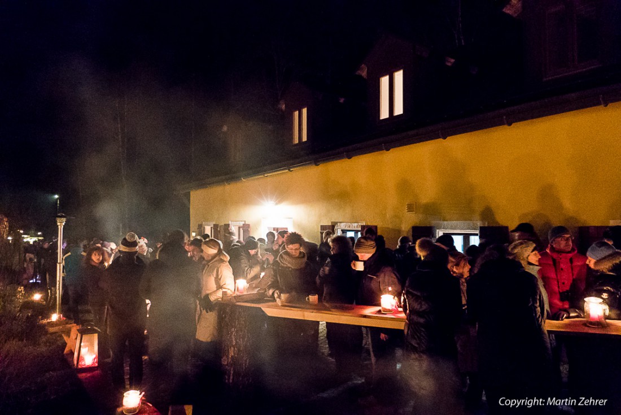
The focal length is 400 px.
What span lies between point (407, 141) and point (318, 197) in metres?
3.73

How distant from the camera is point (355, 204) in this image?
413 inches

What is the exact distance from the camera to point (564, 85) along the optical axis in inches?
261

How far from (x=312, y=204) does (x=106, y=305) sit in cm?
686

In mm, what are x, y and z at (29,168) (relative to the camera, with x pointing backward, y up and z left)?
(-34781, 3377, 24524)

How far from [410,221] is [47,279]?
1015 cm

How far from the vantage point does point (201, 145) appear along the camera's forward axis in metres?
21.6

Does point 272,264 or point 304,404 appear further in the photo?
point 272,264

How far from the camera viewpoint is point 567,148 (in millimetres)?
6508

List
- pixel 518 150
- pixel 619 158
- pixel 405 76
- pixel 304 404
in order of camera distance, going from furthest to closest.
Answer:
1. pixel 405 76
2. pixel 518 150
3. pixel 619 158
4. pixel 304 404

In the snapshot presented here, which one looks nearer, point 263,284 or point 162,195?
point 263,284

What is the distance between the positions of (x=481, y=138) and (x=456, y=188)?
3.57ft

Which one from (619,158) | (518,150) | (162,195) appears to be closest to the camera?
(619,158)

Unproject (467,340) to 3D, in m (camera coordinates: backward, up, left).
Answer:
(-4.02, -1.34, -1.58)

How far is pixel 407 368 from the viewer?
3.92m

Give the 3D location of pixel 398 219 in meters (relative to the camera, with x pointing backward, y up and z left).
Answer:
(-9.34, -0.27, -2.06)

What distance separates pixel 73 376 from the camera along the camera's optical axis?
568 cm

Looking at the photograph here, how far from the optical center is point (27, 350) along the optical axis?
20.7ft

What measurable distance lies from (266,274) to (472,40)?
11551 mm

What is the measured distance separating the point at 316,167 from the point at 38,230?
28591 millimetres

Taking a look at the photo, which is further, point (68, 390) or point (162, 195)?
point (162, 195)

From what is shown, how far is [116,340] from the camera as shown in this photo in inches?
200

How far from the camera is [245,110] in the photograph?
53.4ft
